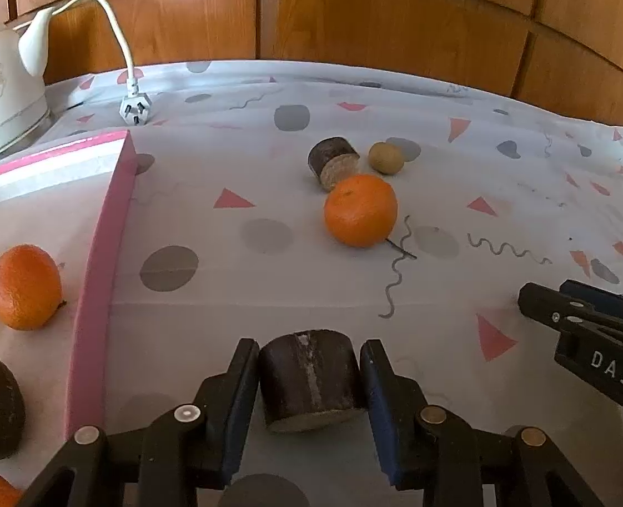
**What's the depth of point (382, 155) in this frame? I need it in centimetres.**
24.3

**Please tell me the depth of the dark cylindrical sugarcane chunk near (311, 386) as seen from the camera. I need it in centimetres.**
9.4

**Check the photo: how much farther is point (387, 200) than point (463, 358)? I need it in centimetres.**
3.6

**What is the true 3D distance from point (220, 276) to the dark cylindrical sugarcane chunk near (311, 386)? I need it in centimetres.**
8.4

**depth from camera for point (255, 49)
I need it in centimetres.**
37.3

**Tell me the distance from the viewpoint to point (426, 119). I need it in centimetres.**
29.3

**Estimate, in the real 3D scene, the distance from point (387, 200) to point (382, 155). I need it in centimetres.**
8.2

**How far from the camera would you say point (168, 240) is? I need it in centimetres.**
17.4

